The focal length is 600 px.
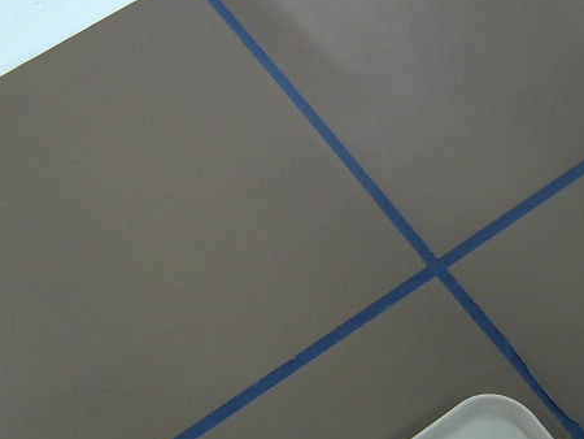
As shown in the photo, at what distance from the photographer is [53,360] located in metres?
0.470

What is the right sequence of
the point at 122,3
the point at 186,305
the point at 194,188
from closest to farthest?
the point at 186,305
the point at 194,188
the point at 122,3

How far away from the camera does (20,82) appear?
594mm

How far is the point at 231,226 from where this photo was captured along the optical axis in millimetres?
503

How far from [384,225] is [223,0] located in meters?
0.290

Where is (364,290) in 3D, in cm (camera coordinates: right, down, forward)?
(5.6, 5.5, 46.7)

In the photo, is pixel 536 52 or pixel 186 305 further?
pixel 536 52

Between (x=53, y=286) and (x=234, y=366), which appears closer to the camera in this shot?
(x=234, y=366)

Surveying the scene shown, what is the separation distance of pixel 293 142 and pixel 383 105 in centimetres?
8.5

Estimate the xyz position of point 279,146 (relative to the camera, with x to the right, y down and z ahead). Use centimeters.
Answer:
(-1.1, -6.4, 53.1)

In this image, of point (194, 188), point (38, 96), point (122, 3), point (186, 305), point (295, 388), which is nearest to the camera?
point (295, 388)

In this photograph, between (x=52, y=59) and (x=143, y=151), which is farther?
(x=52, y=59)

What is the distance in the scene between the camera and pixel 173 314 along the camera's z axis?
1.562ft

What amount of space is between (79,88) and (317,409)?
37.4cm

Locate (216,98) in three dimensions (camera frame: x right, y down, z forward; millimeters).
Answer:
(-70, -111, 560)

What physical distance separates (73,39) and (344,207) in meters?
0.331

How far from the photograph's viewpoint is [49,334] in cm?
48.0

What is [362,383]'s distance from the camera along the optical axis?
43.8 centimetres

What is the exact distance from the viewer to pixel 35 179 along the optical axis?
0.544 m

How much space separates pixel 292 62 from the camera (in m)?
0.568

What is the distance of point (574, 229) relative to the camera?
0.470 meters

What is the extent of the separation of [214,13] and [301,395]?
0.380m

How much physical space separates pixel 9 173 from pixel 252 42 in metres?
0.255
